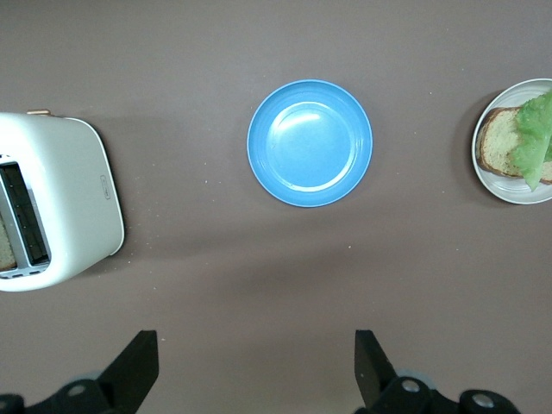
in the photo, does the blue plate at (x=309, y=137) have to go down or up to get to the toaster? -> down
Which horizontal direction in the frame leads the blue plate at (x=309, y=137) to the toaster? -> left
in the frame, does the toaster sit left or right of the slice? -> left
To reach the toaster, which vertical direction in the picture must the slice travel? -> down
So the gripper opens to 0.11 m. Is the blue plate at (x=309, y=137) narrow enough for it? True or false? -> false
